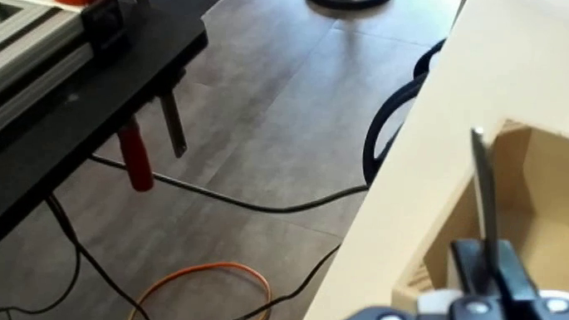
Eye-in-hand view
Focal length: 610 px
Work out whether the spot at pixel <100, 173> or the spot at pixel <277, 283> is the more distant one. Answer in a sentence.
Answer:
Of the spot at pixel <100, 173> and the spot at pixel <277, 283>, the more distant from the viewpoint is the spot at pixel <100, 173>.
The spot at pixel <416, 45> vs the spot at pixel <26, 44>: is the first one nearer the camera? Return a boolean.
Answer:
false
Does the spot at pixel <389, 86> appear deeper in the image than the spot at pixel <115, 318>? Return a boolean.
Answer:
true
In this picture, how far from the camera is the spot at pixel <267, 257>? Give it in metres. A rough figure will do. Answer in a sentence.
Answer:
The spot at pixel <267, 257> lies at roughly 1.4 m from the camera.
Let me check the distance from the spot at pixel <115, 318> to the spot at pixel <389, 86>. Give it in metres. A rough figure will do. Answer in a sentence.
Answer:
From the spot at pixel <115, 318> to the spot at pixel <389, 86> it is 1.0 m.
